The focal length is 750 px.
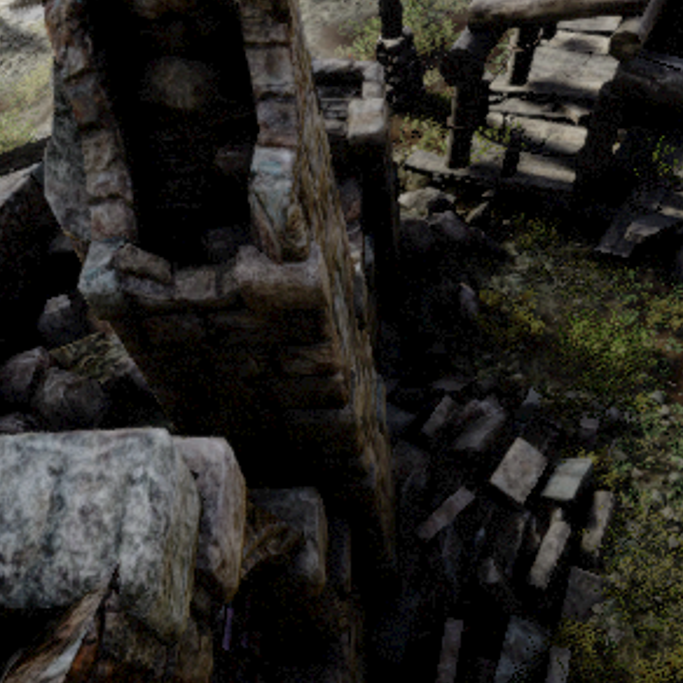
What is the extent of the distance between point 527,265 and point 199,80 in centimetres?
855

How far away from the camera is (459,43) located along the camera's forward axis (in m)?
11.7

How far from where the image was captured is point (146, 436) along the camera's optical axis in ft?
8.24

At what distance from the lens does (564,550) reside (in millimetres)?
7998

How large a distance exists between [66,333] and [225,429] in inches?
222

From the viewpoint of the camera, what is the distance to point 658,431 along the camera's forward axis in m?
9.14

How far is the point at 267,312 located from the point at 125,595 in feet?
7.74

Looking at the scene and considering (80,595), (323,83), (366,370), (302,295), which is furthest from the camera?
(323,83)

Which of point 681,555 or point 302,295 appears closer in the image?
point 302,295

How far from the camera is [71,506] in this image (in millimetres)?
2371

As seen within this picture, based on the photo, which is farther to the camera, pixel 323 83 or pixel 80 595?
pixel 323 83

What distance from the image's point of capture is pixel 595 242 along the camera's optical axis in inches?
475

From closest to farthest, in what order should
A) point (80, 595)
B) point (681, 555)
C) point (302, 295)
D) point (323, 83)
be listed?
point (80, 595) → point (302, 295) → point (681, 555) → point (323, 83)

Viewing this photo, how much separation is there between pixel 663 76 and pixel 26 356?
351 inches

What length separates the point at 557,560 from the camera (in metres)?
7.66

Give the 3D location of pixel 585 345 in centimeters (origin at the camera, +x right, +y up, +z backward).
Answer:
(323, -12, -1010)

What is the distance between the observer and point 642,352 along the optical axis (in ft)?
33.0

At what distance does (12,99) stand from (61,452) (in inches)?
708

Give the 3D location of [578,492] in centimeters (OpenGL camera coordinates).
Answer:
(266, -174, -831)

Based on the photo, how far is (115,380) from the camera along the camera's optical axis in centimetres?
911

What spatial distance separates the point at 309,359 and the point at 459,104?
9090 mm

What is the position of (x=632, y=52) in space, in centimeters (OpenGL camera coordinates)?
(376, 362, -1045)
